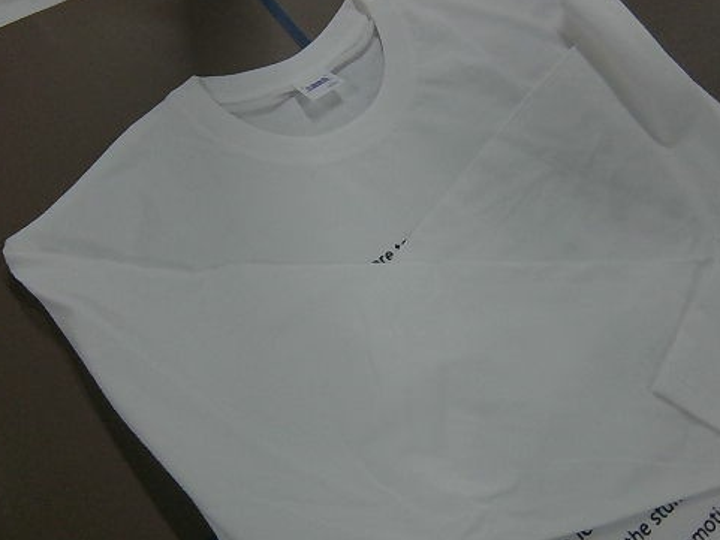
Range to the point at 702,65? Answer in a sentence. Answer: The point at 702,65 sits 570 mm from the camera.
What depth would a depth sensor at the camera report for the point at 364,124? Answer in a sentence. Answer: In camera coordinates, the point at 364,124 has a depth of 510 mm.
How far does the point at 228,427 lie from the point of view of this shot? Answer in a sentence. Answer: The estimated depth of the point at 228,427 from the camera is 399 mm.
